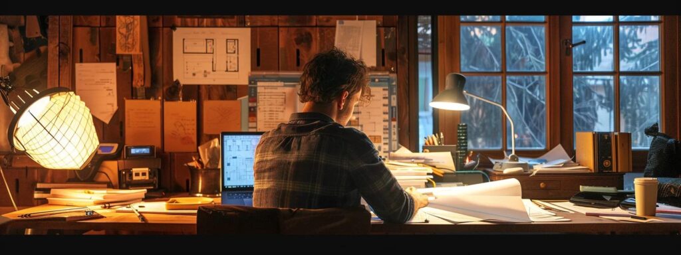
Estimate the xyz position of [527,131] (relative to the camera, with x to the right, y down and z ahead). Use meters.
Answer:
(1.12, 0.02, 3.20)

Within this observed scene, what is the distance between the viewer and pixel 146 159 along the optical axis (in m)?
2.75

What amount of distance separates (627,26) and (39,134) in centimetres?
317

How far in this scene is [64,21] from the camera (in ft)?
9.69

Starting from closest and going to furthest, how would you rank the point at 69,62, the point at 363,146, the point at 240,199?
the point at 363,146, the point at 240,199, the point at 69,62

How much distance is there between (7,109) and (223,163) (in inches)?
58.8

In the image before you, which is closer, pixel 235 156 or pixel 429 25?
pixel 235 156

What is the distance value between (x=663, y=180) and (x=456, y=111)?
1113 mm

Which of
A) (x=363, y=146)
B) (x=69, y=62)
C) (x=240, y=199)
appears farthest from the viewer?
(x=69, y=62)

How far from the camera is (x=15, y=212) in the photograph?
2.12 metres

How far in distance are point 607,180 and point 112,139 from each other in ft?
8.62

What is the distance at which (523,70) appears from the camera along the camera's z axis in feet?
10.4

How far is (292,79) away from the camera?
2992 millimetres

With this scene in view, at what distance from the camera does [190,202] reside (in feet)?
7.38

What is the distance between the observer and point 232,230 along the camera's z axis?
1248mm

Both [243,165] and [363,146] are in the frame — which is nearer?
[363,146]

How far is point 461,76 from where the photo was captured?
103 inches

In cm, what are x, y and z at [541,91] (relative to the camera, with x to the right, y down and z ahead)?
(120, -21, 319)

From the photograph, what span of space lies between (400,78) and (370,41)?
0.26 metres

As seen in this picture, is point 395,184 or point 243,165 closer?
point 395,184

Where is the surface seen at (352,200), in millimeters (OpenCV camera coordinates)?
(38, 224, 1651)

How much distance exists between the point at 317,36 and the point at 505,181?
1412 mm

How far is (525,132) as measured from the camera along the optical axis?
3199mm
